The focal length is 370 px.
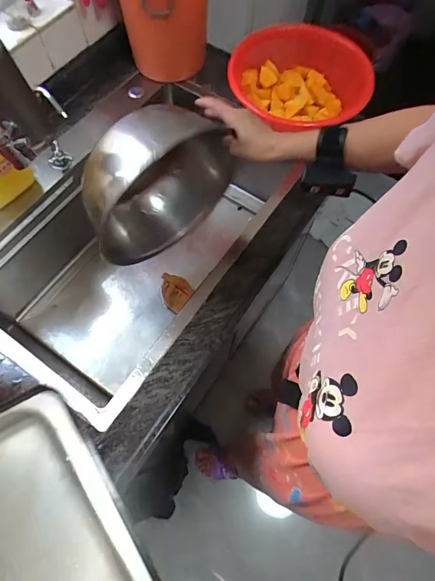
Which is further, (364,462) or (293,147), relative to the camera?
(293,147)

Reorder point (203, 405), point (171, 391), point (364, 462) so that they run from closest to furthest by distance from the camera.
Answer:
point (364, 462) < point (171, 391) < point (203, 405)

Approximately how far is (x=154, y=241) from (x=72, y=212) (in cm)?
21.3

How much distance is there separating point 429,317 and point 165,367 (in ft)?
1.401

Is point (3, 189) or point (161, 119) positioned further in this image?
point (3, 189)

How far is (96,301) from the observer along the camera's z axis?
0.891 metres

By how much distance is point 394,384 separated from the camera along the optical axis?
237 mm

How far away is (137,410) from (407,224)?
44.7 centimetres

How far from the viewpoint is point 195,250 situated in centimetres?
90.5

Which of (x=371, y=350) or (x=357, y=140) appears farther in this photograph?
(x=357, y=140)

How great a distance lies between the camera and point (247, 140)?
20.49 inches

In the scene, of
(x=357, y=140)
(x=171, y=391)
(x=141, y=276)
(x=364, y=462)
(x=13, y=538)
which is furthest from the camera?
(x=141, y=276)

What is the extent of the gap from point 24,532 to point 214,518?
0.913m

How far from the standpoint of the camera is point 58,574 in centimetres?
37.2

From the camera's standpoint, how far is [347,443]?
26.1 cm

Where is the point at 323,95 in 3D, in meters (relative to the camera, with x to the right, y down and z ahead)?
(0.232, -0.426, 0.806)

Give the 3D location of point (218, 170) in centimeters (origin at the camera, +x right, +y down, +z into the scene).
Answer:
(0.2, -22.0, 67.5)

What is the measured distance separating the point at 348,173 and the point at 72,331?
0.673 metres

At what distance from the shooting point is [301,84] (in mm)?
787

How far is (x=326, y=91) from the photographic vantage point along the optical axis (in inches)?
31.80

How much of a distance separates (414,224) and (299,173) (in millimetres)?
503

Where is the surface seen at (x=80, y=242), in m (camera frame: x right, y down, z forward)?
(-0.300, -0.104, 0.808)

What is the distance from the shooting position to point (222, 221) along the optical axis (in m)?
0.917
